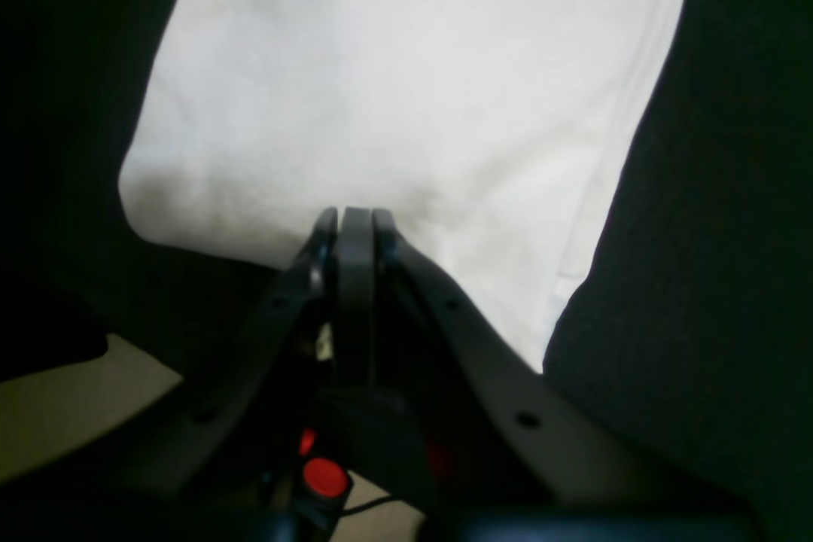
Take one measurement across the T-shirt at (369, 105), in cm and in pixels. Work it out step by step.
Actual span ≈ 21.9 cm
Edges: (164, 36), (616, 188)
Apparent span = √((616 - 164)² + (188 - 36)²) = 477 px
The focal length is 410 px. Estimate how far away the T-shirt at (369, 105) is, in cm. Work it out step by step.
Distance = focal length · actual span / apparent span = 410 · 21.9 / 477 = 18.8 cm
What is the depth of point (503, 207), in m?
0.18
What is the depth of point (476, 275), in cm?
17.9
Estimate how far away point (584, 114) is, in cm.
16.5
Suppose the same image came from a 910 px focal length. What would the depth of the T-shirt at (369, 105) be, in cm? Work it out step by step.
Distance = focal length · actual span / apparent span = 910 · 21.9 / 477 = 41.8 cm
